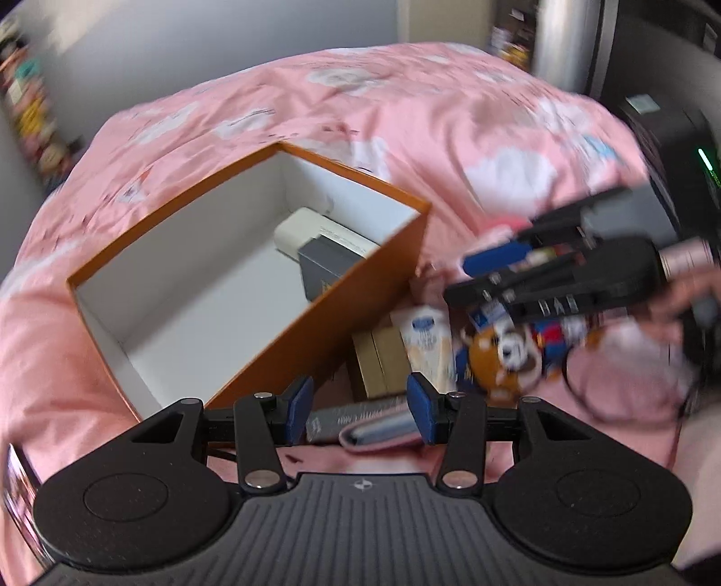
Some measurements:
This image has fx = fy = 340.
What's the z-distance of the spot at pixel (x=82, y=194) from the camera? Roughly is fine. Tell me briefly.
That's 545 mm.

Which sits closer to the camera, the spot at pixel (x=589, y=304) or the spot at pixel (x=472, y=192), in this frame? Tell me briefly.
Should be the spot at pixel (x=589, y=304).

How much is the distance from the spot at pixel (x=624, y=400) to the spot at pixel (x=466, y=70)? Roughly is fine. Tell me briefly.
My estimate is 1184 mm.

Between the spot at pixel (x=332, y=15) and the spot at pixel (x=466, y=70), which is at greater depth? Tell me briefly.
The farther one is the spot at pixel (x=332, y=15).

